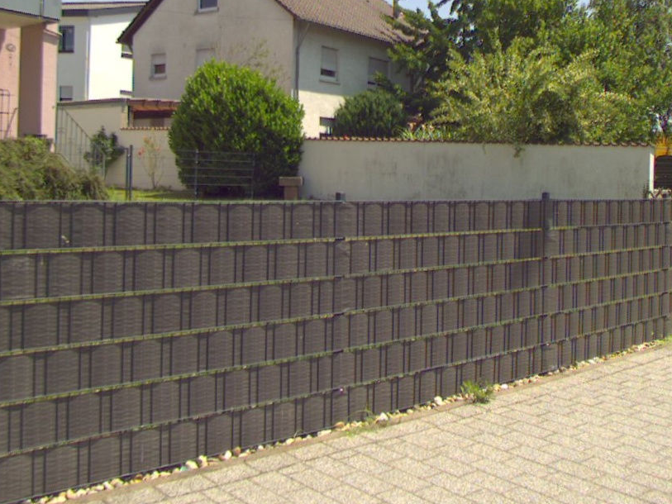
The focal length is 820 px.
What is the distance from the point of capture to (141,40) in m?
36.0

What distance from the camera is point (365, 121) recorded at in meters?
32.1

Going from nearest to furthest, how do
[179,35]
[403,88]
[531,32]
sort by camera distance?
1. [531,32]
2. [179,35]
3. [403,88]

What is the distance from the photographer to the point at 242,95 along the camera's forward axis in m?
22.0

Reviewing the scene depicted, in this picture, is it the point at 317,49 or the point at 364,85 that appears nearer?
the point at 317,49

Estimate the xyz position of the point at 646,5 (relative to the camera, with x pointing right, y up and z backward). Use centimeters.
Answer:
(1276, 975, -3304)

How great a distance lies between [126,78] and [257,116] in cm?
2481

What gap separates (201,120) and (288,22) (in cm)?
1010

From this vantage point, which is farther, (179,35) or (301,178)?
(179,35)

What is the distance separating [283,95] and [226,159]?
166 inches

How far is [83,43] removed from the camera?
42070mm

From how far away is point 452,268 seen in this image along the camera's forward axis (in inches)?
206

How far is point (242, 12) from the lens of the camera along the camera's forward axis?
3222 centimetres

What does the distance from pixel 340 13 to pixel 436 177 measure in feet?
52.5

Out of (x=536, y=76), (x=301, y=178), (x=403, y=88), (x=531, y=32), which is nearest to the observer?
(x=536, y=76)

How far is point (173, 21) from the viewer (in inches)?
1364

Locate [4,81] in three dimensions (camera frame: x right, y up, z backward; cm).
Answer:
(-719, 356, -1752)

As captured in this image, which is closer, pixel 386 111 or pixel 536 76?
pixel 536 76

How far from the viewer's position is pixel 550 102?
1855 cm

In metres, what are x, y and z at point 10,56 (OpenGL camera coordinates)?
(-7.11, 4.11, -17.55)

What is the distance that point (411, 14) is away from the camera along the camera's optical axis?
108 feet

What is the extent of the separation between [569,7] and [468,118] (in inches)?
381

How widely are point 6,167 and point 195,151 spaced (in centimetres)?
884
